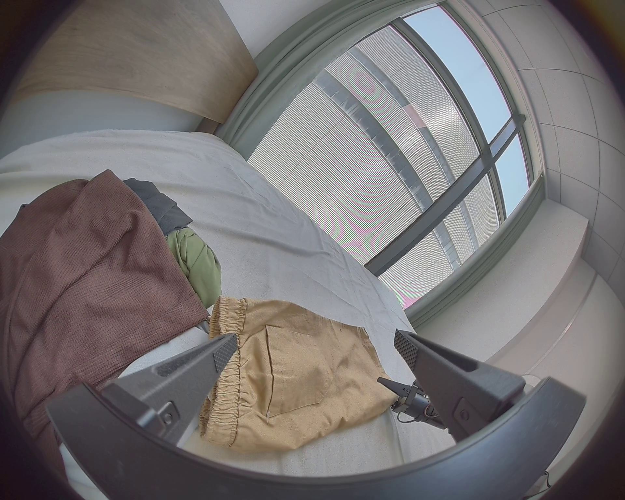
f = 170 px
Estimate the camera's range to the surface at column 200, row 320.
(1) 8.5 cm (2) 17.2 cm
2
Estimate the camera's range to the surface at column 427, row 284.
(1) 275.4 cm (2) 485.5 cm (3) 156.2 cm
3
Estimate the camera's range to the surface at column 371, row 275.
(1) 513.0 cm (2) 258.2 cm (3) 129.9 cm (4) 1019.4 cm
3
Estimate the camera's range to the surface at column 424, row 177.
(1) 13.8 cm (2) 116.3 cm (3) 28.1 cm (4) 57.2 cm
2
